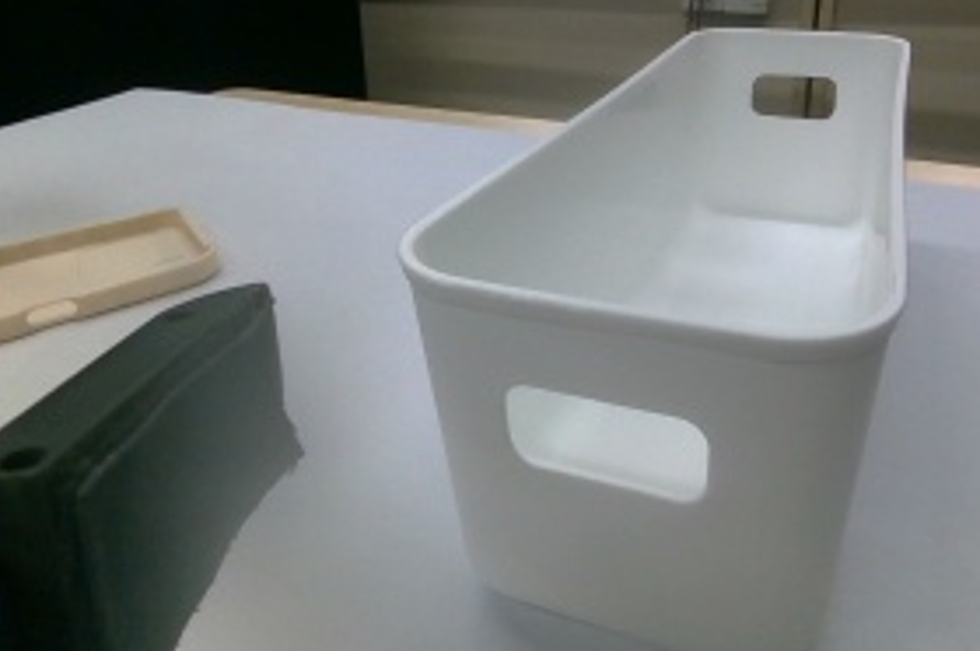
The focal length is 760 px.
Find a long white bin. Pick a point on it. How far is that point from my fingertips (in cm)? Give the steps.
Where the fingertips would meet: pixel (639, 315), depth ≈ 11.2 cm
Long white bin: pixel (659, 274), depth ≈ 34.2 cm
Ahead = object depth - fingertip depth = 34.2 - 11.2 = 23.0 cm
Right of the fingertips ≈ 2.8 cm
Down from the fingertips ≈ -0.1 cm
Distance = √(ahead² + right² + down²) = √(23.0² + 2.8² + (-0.1)²) = 23.2 cm
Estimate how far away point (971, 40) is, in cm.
136.6
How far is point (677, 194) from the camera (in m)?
0.369
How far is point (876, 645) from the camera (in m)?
0.184
